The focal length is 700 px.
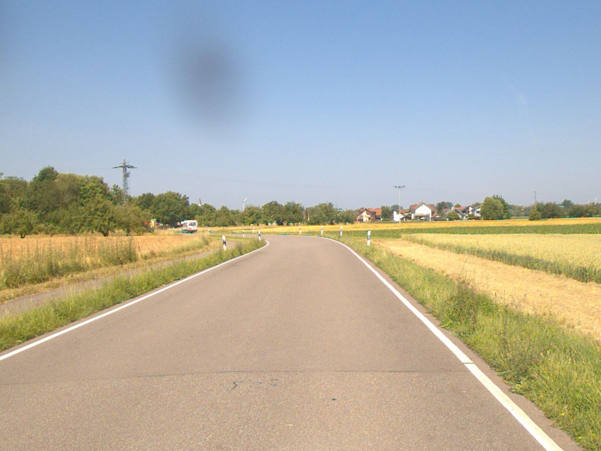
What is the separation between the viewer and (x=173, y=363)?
7796 millimetres

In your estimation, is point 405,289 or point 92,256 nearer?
point 405,289

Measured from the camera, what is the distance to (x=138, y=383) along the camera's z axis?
22.6 feet

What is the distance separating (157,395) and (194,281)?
13627 millimetres

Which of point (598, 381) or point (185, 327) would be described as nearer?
point (598, 381)

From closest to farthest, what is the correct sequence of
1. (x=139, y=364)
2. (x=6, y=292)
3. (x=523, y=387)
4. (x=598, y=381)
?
(x=598, y=381) → (x=523, y=387) → (x=139, y=364) → (x=6, y=292)

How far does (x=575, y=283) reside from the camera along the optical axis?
68.6 feet

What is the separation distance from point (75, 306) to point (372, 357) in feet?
23.3

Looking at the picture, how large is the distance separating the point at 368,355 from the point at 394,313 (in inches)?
144

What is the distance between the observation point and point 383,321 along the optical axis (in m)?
10.7

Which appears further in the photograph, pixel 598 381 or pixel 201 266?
pixel 201 266

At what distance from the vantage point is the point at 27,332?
10.4m

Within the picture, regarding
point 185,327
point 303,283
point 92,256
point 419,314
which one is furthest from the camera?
point 92,256

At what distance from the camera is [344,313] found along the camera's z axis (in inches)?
462

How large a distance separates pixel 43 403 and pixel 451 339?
5046 mm

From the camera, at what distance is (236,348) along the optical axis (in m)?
8.50

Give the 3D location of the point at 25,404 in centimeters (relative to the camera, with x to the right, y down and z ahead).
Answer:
(-244, 151, 638)

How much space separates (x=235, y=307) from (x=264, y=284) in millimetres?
4381

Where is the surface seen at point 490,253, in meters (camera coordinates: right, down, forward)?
(9.73, 1.39, 35.37)

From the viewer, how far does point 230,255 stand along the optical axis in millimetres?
32872

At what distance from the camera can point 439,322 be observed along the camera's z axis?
10.6m

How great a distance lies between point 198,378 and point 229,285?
10911 mm

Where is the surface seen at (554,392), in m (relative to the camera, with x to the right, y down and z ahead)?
(2.22, 1.39, 6.03)
